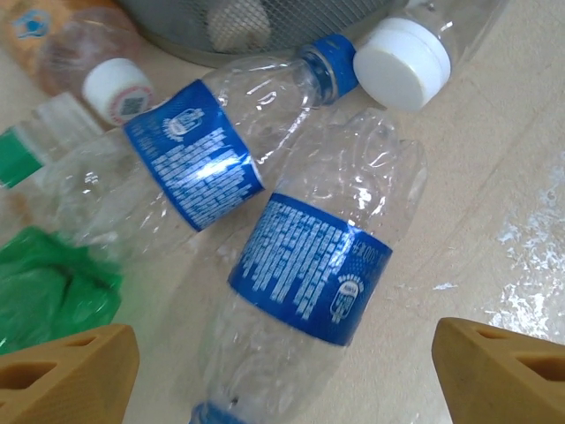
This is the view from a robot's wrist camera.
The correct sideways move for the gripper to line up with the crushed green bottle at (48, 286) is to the left.
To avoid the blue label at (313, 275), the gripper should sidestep left.
